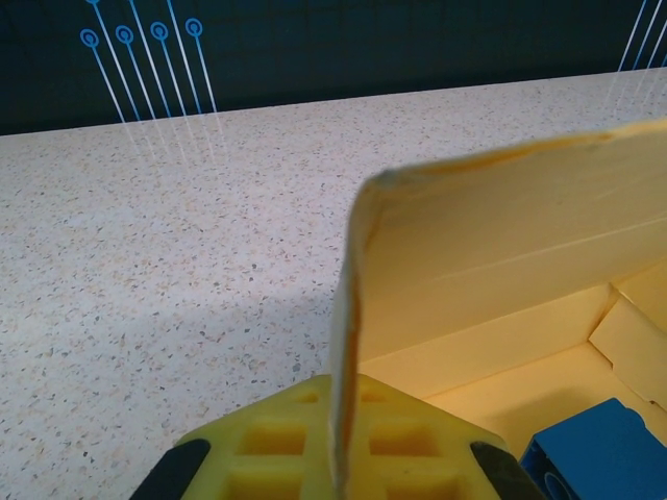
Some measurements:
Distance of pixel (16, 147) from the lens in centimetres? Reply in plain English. Roughly 43.7 cm from the viewpoint.
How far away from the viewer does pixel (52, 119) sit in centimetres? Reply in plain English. Looks like 47.4 cm.
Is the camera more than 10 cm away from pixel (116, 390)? yes
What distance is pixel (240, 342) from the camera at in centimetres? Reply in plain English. The camera is 22.5 cm from pixel (240, 342).
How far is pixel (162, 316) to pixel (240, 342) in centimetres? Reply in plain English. The distance is about 5.6 cm.
